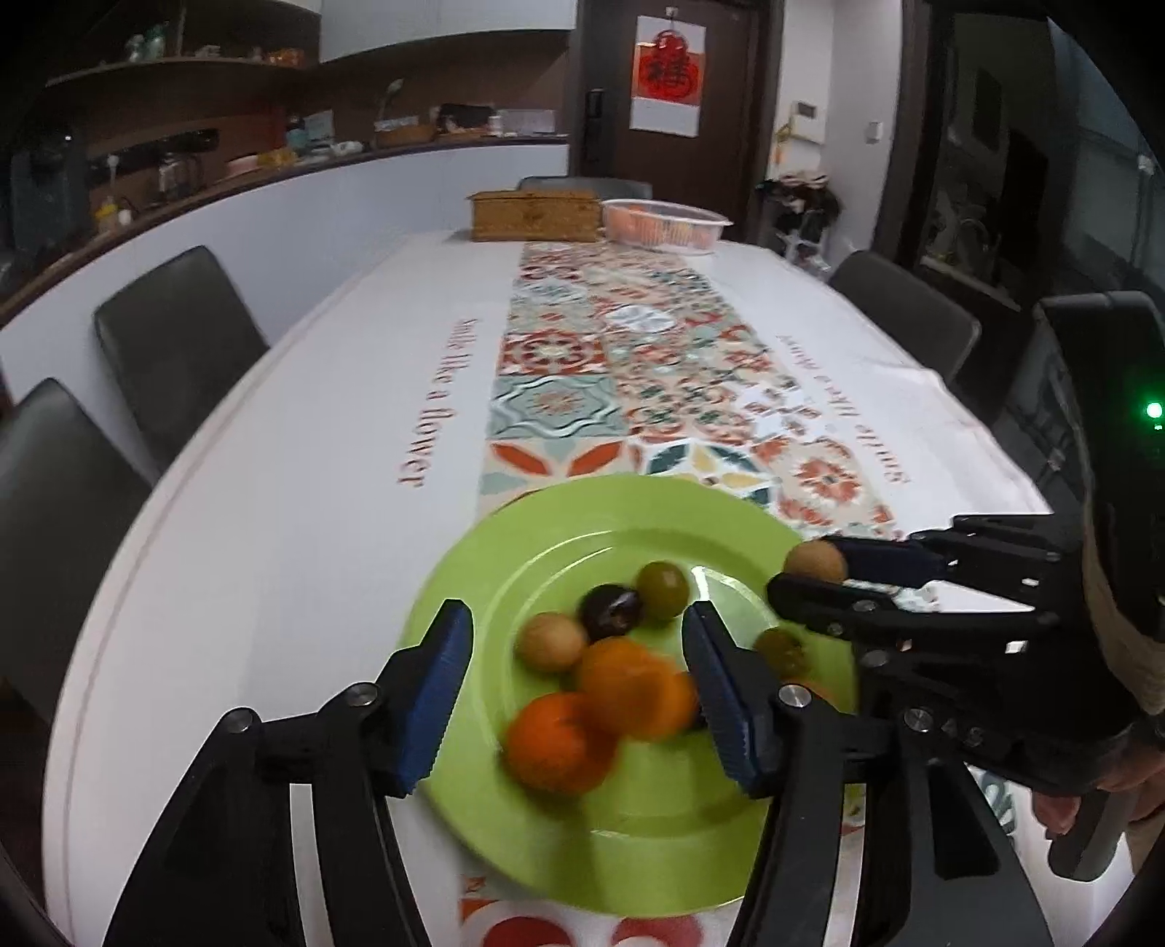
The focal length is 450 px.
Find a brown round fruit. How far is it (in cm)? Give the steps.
Pixel: (552, 639)
Edge pixels: (528, 620), (573, 664)
Size in pixels = sqrt((573 - 528)**2 + (664 - 620)**2) = 63 px
Physical size ~ 2.6 cm
Depth = focal length * physical size / size in pixels = 450 * 2.6 / 63 = 18.6 cm
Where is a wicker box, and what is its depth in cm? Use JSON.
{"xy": [503, 215], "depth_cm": 73.9}
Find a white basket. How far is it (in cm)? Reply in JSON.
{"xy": [657, 225], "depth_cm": 72.1}
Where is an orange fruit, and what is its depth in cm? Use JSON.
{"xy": [552, 747], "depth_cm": 13.3}
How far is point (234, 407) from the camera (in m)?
0.34
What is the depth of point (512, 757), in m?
0.14
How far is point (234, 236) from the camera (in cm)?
73.9
